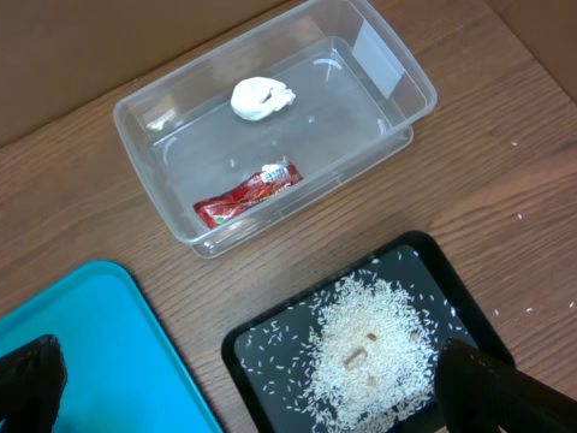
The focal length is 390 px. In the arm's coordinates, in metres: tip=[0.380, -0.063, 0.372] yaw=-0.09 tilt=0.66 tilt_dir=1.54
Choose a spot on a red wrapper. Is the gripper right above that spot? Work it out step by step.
Red wrapper: at (279, 175)
Going straight down, the gripper lands at: (263, 316)
Gap right in the image ≈ 0.022 m
Gap up in the image ≈ 0.173 m
Image right, in the arm's axes = (cos(yaw), sin(yaw)) = (cos(-0.09), sin(-0.09)) = (0.996, -0.090)
Image up, in the arm's axes = (-sin(yaw), cos(yaw)) = (0.090, 0.996)
Move = gap right × image right + gap up × image up = 0.022 × (0.996, -0.090) + 0.173 × (0.090, 0.996) = (0.037, 0.170) m
Goal = tip + move = (0.380, -0.063) + (0.037, 0.170) = (0.417, 0.107) m
Distance to move = √(0.037² + 0.170²) = 0.174 m
Lined up (within 0.02 m)? 0.174 ≥ 0.02, so no
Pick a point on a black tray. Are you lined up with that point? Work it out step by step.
Black tray: at (412, 262)
Going straight down, the gripper lands at: (263, 316)
Gap right in the image ≈ 0.181 m
Gap up in the image ≈ 0.064 m
Image right, in the arm's axes = (cos(yaw), sin(yaw)) = (cos(-0.09), sin(-0.09)) = (0.996, -0.090)
Image up, in the arm's axes = (-sin(yaw), cos(yaw)) = (0.090, 0.996)
Move = gap right × image right + gap up × image up = 0.181 × (0.996, -0.090) + 0.064 × (0.090, 0.996) = (0.186, 0.047) m
Goal = tip + move = (0.380, -0.063) + (0.186, 0.047) = (0.566, -0.016) m
Distance to move = √(0.186² + 0.047²) = 0.192 m
Lined up (within 0.02 m)? 0.192 ≥ 0.02, so no
